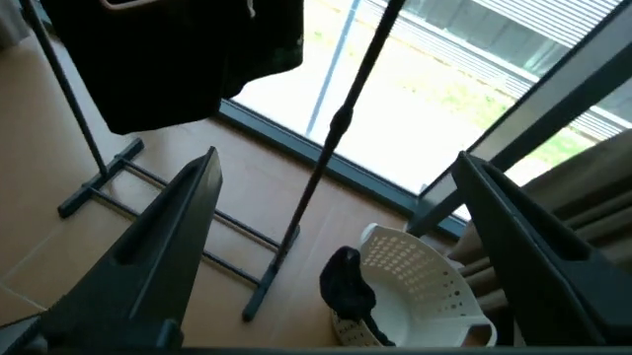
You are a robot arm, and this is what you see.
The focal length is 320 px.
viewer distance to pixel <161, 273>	8.9 cm
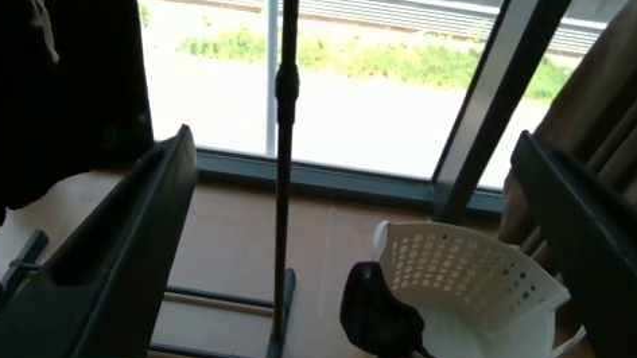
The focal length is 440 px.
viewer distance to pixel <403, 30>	135.5 cm
